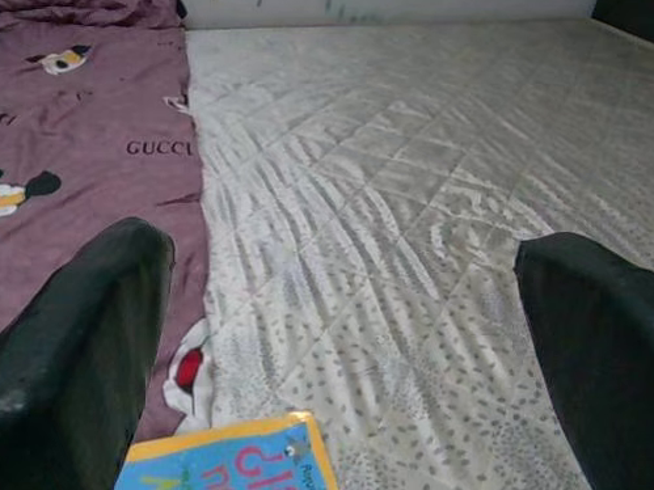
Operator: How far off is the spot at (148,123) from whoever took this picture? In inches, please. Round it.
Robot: Looks like 33 in.
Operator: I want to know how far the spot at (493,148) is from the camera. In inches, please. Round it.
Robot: About 36 in from the camera.
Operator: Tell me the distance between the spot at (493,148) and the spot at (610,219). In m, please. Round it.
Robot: Roughly 0.22 m in a straight line.
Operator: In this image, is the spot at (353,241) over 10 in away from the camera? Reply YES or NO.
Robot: YES
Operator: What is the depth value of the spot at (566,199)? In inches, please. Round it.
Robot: The spot at (566,199) sits about 31 in away.
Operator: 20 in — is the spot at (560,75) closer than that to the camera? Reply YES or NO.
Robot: NO
